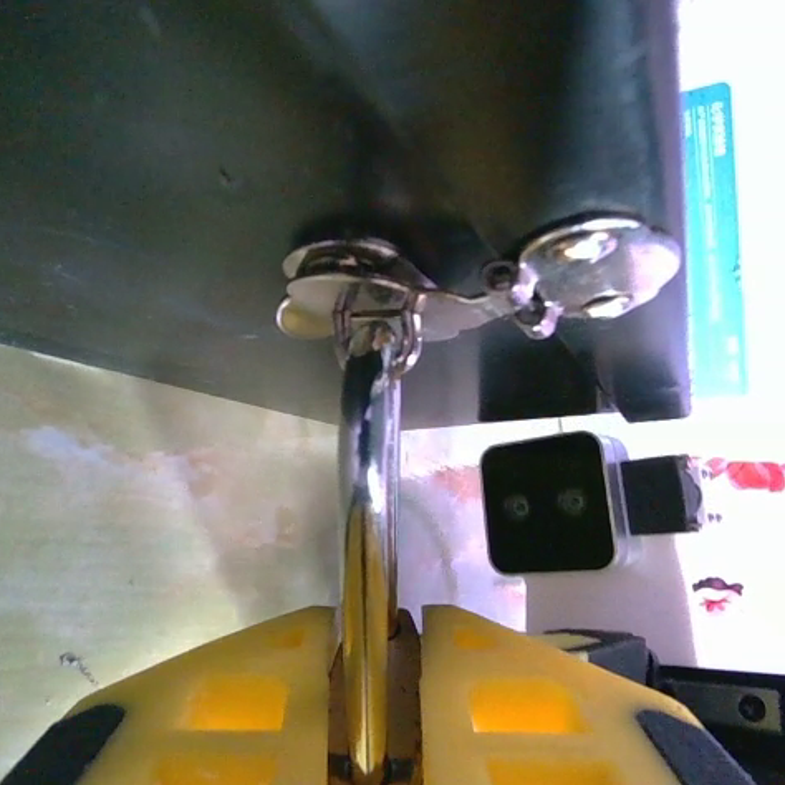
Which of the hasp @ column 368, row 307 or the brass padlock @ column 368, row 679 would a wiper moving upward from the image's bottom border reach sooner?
the brass padlock
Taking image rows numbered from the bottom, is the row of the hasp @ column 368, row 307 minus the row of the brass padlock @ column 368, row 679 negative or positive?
positive
